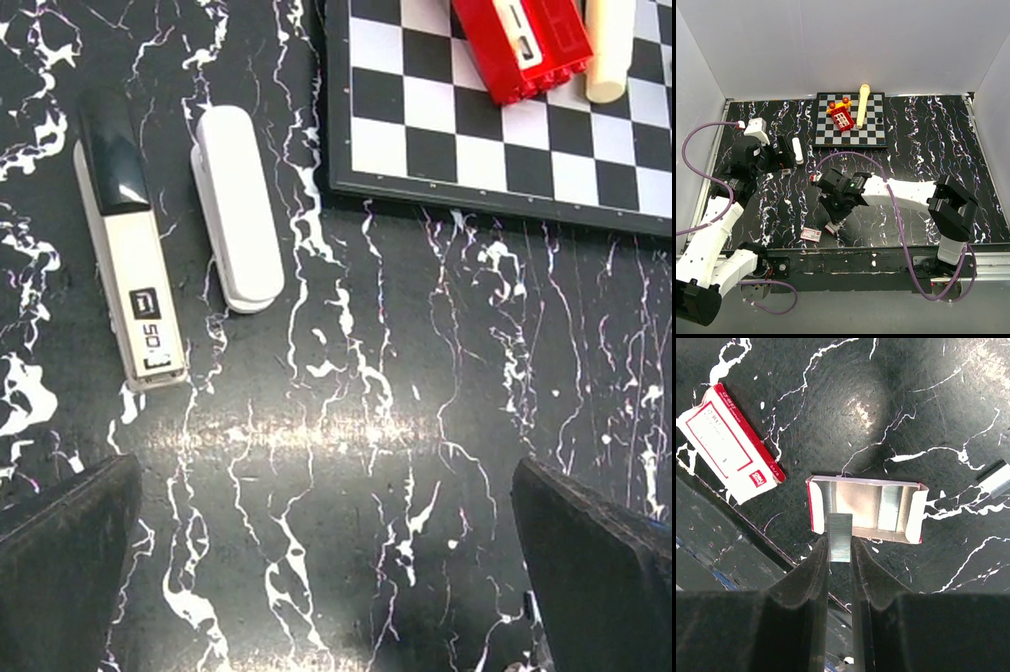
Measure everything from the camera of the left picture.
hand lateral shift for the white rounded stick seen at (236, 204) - Left: 5.1 centimeters.
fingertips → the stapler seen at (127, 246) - 21.5 centimeters.
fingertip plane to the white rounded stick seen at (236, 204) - 21.5 centimeters.
